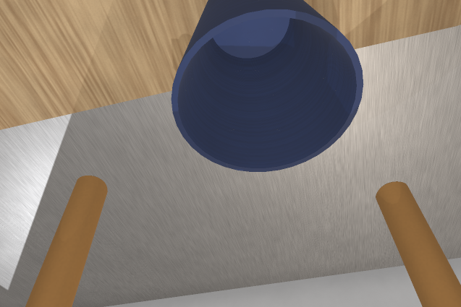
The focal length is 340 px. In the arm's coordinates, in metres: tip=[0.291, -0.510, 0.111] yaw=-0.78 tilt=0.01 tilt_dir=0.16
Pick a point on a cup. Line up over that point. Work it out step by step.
Cup: at (264, 78)
Where the gripper would land: (228, 13)
Gap right in the image ≈ 0.026 m
Gap up in the image ≈ -0.035 m
Image right, in the arm's axes = (cos(yaw), sin(yaw)) = (cos(-0.78), sin(-0.78)) = (0.711, -0.703)
Image up, in the arm's axes = (-sin(yaw), cos(yaw)) = (0.703, 0.711)
Move = gap right × image right + gap up × image up = 0.026 × (0.711, -0.703) + (-0.035) × (0.703, 0.711) = (-0.006, -0.043) m
Goal = tip + move = (0.291, -0.510) + (-0.006, -0.043) = (0.285, -0.553) m
Distance to move = √((-0.006)² + (-0.043)²) = 0.043 m
Lined up already (within 0.02 m)? 0.043 ≥ 0.02, so no
